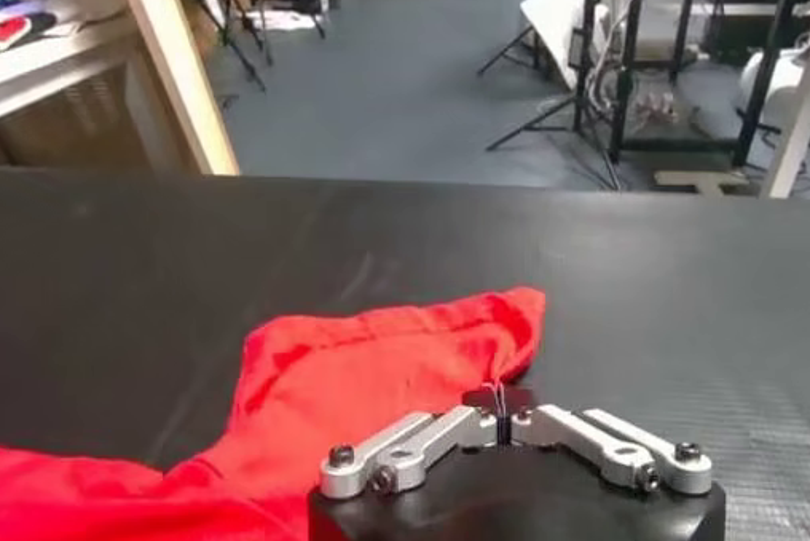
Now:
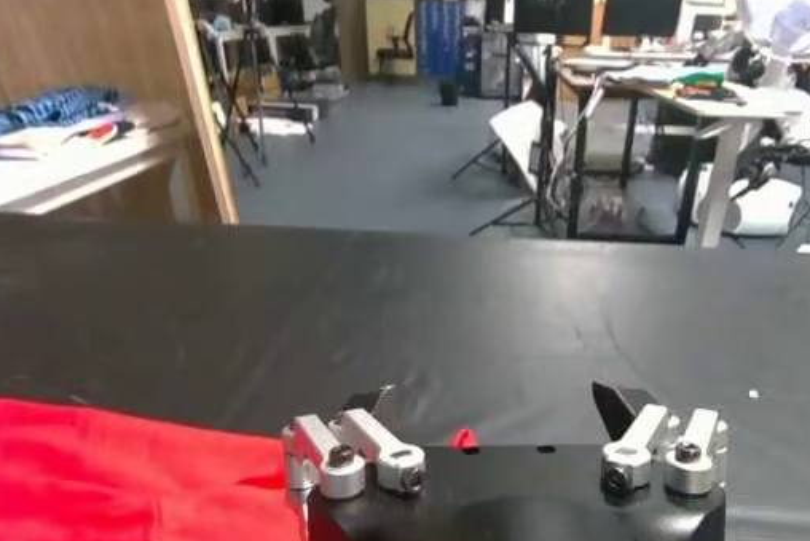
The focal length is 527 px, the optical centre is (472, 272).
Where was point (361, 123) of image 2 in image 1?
[375, 13]
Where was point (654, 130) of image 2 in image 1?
[711, 10]
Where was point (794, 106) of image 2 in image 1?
out of view
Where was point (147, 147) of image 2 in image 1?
[80, 49]
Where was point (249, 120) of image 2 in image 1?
[251, 14]
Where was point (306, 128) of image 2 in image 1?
[315, 21]
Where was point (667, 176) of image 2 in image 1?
[725, 66]
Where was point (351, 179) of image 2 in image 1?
[366, 79]
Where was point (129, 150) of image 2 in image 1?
[52, 55]
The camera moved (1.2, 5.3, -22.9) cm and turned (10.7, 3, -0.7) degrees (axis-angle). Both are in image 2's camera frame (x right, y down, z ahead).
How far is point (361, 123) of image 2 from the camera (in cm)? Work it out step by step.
Match in image 1: (375, 13)
Lens distortion: small
With the camera's turn undone = (375, 13) rotated by (-10.7, -3, 0.7) degrees = (356, 123)
Disparity in x = 356 - 361 = -5 px, too small to triangulate
Depth by eye: about 480.7 cm
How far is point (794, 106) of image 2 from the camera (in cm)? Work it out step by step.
Match in image 1: out of view, so can't triangulate
Depth by eye: about 131.9 cm
